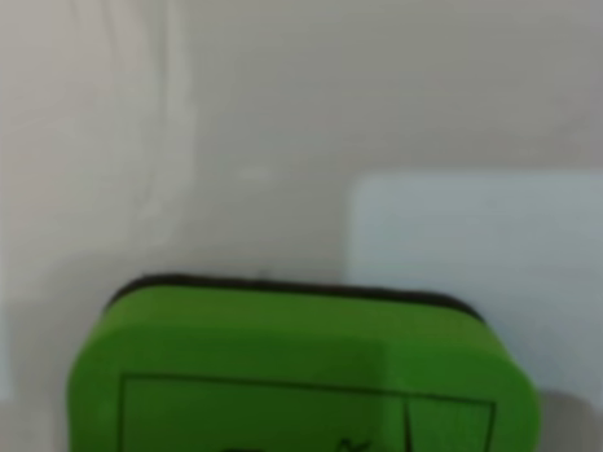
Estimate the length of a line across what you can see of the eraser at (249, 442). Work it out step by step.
Actual size ≈ 5.6 cm
Endpoints: (70, 442), (535, 442)
Size in pixels = 535 − 70 = 465 px
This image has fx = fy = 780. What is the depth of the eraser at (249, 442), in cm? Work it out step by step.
Distance from the camera = focal length × actual size ÷ size in pixels = 780 × 5.6 ÷ 465 = 9.4 cm
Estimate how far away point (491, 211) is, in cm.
10.7
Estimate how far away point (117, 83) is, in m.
0.103
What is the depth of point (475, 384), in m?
0.092
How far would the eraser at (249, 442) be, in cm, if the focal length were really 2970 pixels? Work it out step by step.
Distance from the camera = focal length × actual size ÷ size in pixels = 2970 × 5.6 ÷ 465 = 35.8 cm
